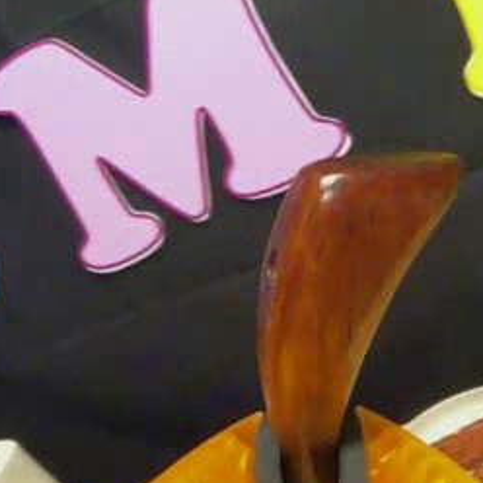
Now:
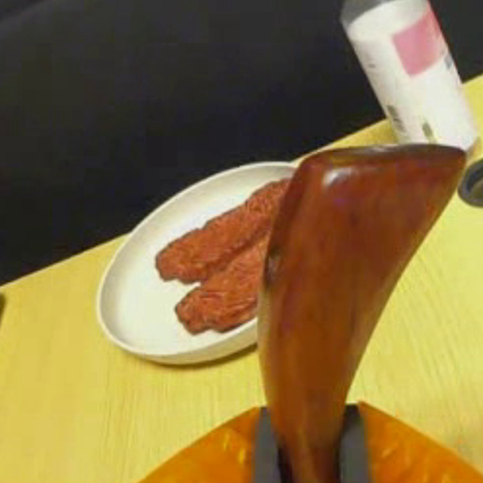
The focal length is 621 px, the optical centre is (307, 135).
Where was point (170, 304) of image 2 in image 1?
out of view
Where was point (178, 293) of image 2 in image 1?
out of view
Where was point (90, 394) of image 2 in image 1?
out of view
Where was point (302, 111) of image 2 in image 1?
out of view
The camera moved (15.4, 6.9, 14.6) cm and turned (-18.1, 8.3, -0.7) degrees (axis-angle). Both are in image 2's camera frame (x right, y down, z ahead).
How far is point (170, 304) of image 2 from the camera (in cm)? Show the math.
In image 1: out of view, so can't triangulate
Estimated depth ≈ 42.8 cm
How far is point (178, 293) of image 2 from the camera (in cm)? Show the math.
In image 1: out of view, so can't triangulate
Estimated depth ≈ 43.8 cm
